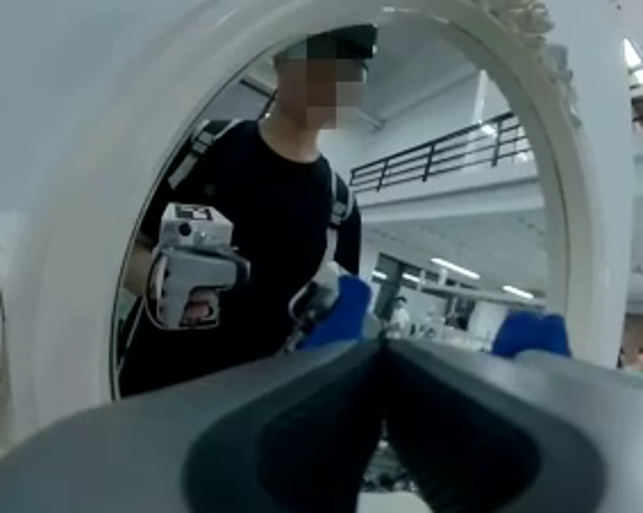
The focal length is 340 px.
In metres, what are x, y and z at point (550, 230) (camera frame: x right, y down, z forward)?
(0.304, -0.023, 0.398)

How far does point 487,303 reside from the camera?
13.810 ft

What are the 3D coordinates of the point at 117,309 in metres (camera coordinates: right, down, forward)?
(-0.125, 0.037, 0.205)

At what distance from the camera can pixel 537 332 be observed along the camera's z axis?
167 mm

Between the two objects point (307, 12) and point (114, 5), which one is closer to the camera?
point (114, 5)

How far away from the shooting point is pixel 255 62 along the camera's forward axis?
21.1 cm

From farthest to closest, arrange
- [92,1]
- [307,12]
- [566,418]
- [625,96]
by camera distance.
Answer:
1. [625,96]
2. [307,12]
3. [92,1]
4. [566,418]

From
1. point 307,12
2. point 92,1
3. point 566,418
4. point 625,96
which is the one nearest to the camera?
point 566,418

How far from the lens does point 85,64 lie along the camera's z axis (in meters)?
0.168

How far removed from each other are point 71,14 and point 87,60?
0.033 meters

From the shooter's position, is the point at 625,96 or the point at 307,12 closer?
the point at 307,12

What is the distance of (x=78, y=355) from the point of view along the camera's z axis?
0.576 feet

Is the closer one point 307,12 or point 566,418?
point 566,418

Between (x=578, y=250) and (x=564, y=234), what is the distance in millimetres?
27

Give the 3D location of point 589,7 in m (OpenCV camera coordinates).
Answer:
(0.584, -0.521, 0.475)

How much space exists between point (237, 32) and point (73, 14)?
0.106 metres

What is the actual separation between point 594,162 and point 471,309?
427.0cm

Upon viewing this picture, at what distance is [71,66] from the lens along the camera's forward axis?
16.4cm

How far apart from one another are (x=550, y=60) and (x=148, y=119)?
412 mm

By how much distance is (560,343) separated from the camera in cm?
16.2

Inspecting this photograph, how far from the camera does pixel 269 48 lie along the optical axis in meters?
0.209

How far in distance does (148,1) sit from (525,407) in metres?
0.272

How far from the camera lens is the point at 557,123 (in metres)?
0.335
